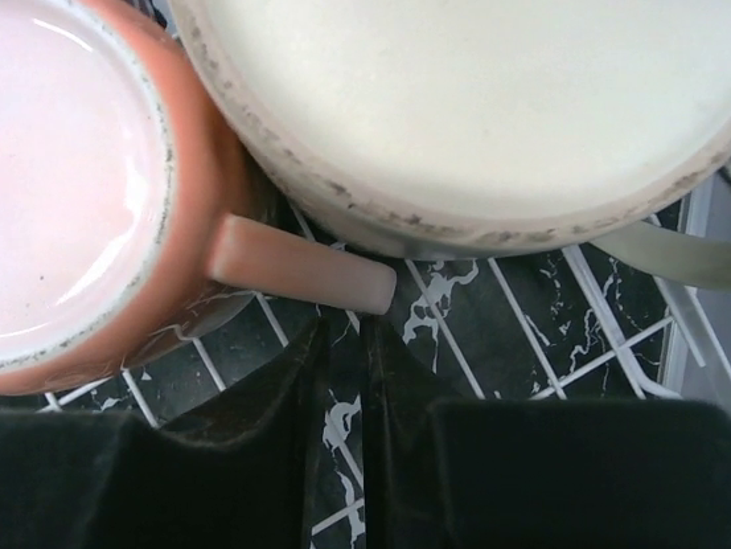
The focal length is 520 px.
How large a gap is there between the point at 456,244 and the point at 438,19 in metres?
0.032

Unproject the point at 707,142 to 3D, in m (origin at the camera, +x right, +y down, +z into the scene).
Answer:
(0.051, -0.020, 0.076)

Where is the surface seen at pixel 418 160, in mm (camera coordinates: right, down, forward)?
(8, -16, 74)

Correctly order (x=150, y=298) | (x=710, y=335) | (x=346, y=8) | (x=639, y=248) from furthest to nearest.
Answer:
1. (x=710, y=335)
2. (x=639, y=248)
3. (x=150, y=298)
4. (x=346, y=8)

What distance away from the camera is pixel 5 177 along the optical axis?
0.290ft

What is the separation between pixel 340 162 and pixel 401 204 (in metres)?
0.010

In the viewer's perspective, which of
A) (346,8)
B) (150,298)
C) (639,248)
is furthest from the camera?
(639,248)

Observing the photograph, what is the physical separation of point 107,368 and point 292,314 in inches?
4.91

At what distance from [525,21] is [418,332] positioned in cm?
16.6

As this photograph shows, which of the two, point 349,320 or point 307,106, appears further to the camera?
point 349,320

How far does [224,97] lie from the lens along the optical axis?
73mm

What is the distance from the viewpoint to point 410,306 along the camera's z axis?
22.8 centimetres

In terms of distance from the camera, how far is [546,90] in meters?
0.074

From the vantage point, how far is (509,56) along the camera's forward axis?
0.073m

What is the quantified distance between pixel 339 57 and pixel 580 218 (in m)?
0.042

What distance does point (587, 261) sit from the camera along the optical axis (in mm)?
231

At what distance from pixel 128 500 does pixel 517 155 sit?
0.063 metres

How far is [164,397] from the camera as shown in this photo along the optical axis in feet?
0.733

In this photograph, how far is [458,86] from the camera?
0.073 metres

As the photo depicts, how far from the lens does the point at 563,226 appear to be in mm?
75

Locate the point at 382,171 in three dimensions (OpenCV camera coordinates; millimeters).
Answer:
(2, -15, 74)

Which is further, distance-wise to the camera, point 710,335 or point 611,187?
point 710,335

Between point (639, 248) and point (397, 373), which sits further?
point (639, 248)
